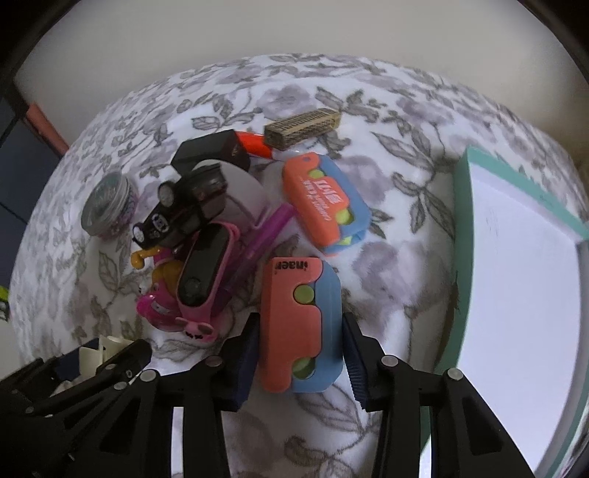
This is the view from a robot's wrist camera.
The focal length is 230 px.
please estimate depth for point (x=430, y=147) roughly 0.165 meters
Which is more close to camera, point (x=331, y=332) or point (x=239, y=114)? point (x=331, y=332)
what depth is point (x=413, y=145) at roughly 0.167 meters
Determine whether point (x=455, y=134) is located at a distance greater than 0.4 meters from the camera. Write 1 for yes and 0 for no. 0
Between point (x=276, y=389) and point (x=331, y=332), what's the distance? roughly 0.039 meters
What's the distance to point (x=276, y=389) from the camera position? roughly 0.095 meters
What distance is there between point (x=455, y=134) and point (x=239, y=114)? roughly 0.238 meters
